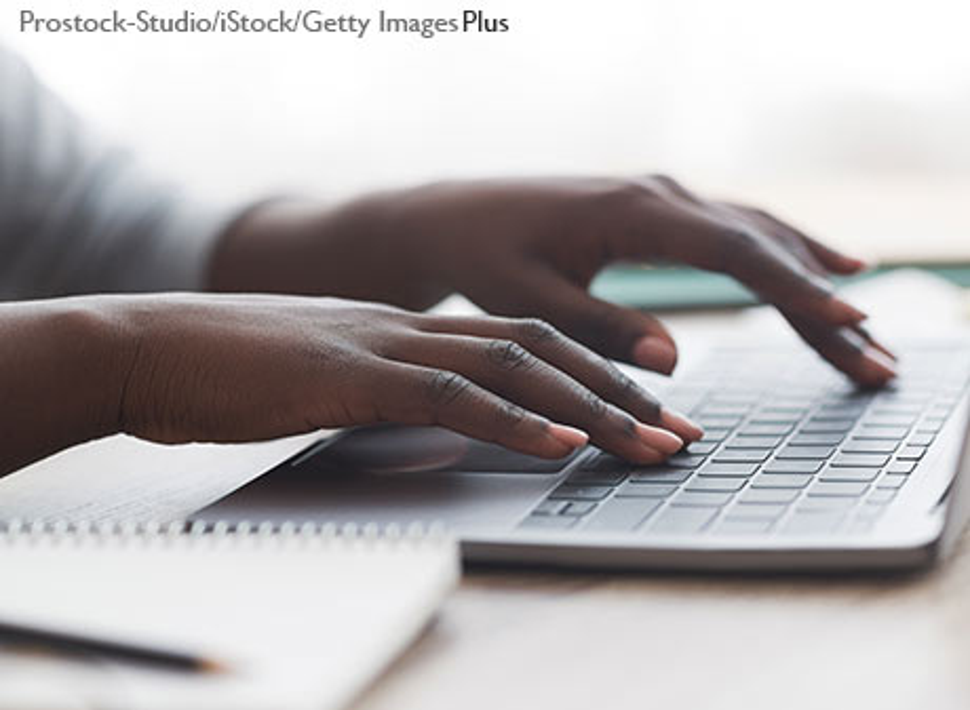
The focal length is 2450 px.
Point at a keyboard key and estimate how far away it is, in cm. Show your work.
Location: (623, 515)
Opposite edges: (585, 527), (661, 502)
Apparent size = √((661 − 585)² + (527 − 502)²) = 80 px
True size ≈ 2.2 cm
Distance from the camera = focal length × true size / apparent size = 2450 × 2.2 / 80 = 67.4 cm
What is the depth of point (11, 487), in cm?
75.2
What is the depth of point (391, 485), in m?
0.715
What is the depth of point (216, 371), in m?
0.739
